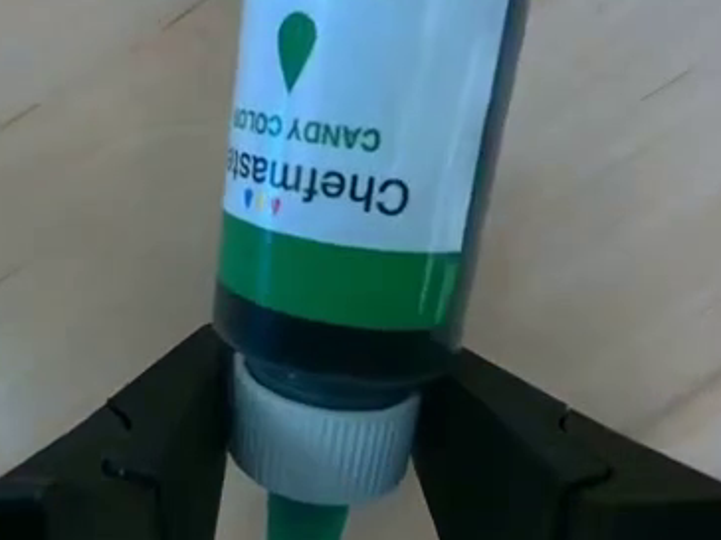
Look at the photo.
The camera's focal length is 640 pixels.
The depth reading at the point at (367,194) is 3 inches.
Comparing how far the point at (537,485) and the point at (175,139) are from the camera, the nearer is the point at (537,485).
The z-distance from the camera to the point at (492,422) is 3 inches.
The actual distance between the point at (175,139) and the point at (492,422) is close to 2 inches.
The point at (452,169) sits 3 inches from the camera.
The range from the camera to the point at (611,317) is 5 inches.
